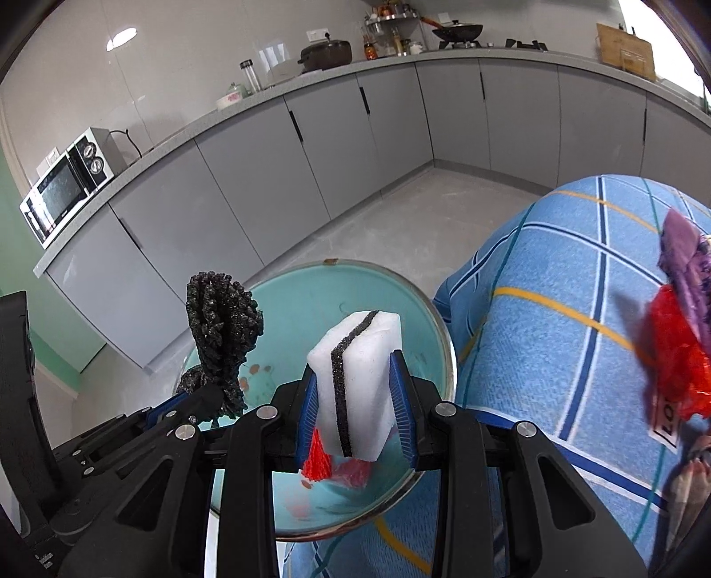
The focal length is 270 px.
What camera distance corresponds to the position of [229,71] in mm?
1035

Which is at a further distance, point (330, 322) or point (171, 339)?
point (171, 339)

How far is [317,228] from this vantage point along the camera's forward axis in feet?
4.248

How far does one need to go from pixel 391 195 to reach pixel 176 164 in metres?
1.151

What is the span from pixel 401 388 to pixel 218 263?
3.688 feet

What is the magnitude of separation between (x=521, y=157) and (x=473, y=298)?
132.8 cm

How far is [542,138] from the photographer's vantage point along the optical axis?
2.989 ft

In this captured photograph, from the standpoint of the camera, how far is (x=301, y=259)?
1.302 metres

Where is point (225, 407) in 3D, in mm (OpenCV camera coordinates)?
(-87, 79, 163)

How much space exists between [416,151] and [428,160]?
146 millimetres

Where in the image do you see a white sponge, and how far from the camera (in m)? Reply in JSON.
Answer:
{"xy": [355, 369], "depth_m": 0.103}

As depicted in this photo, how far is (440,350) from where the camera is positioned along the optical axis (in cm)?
15.6

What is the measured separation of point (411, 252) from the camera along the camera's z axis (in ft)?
3.764

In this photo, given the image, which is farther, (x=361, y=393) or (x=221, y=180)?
(x=221, y=180)

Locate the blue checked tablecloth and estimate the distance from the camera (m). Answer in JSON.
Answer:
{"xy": [555, 311], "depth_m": 0.127}

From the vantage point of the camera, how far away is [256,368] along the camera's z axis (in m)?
0.277

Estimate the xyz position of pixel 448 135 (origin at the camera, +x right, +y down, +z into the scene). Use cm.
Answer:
(56.6, -91.4, 134.9)

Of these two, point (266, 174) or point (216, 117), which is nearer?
point (216, 117)

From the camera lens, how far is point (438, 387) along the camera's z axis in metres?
0.147
